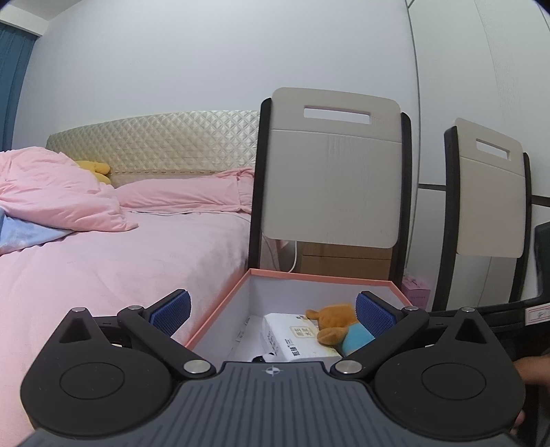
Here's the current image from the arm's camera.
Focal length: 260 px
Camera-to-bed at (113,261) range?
32.9 centimetres
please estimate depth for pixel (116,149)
127.9 centimetres
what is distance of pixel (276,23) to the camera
120.4 centimetres
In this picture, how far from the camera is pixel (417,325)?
7.9 centimetres
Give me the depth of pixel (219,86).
129.0 centimetres
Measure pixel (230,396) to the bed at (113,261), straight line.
36.0 centimetres
